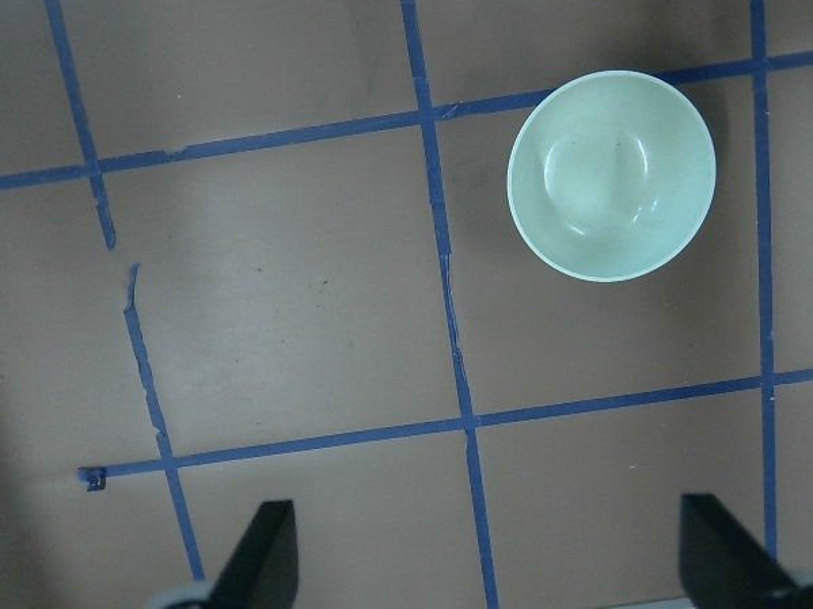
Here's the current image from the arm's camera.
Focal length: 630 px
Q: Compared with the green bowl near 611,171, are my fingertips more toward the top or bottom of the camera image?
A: bottom
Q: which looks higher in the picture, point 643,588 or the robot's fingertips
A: the robot's fingertips
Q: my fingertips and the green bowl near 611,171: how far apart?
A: about 34.8 cm
